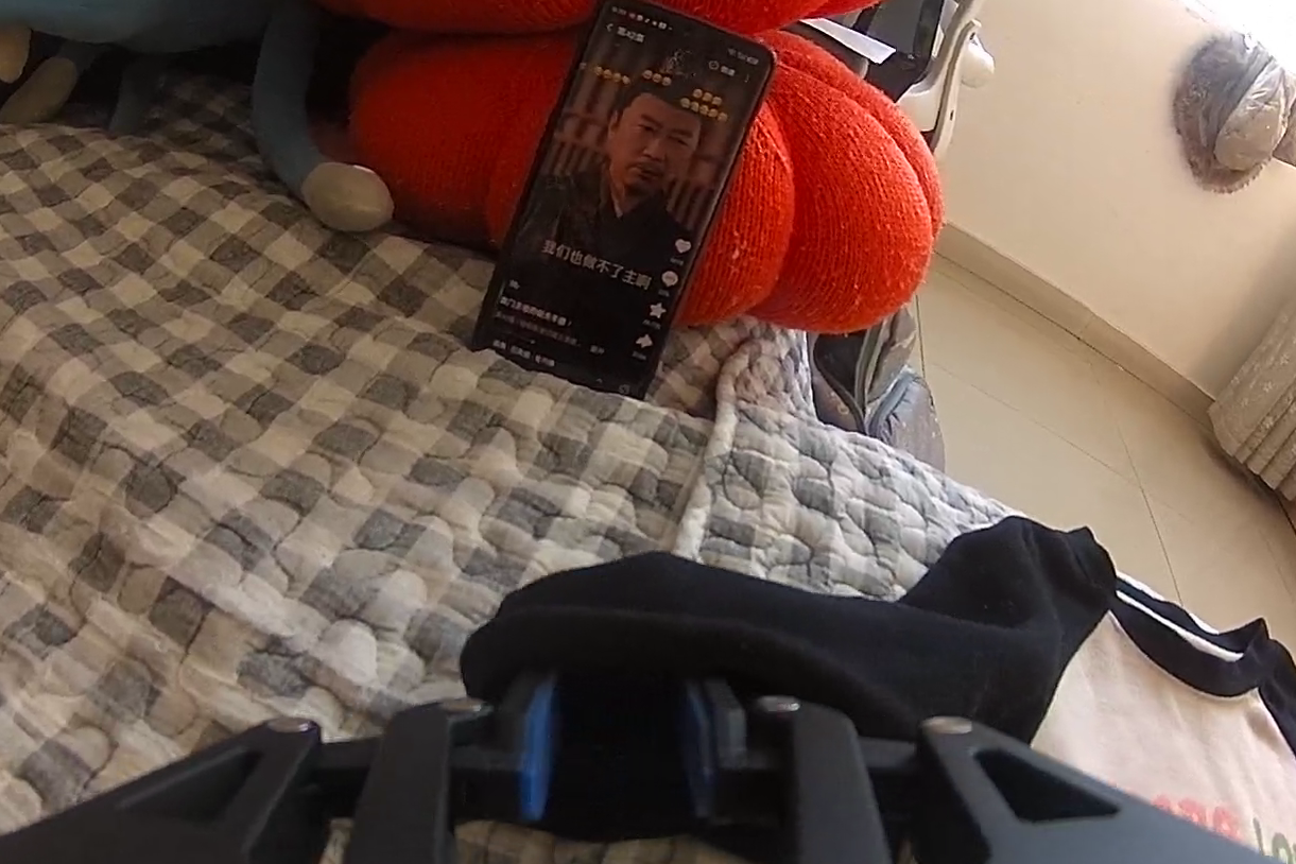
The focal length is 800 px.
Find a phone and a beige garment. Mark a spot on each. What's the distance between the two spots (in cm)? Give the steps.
Phone: pixel (662, 91), depth ~ 28.5 cm
Beige garment: pixel (1205, 757), depth ~ 26.4 cm
Gap in the image plane ~ 36.7 cm
Depth gap = 28.5 - 26.4 = 2.1 cm
Total distance = sqrt(gap in the image plane**2 + depth gap**2) = sqrt(36.7**2 + 2.1**2) = 36.8 cm
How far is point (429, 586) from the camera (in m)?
0.233
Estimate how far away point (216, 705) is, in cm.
18.1
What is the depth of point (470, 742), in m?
0.097
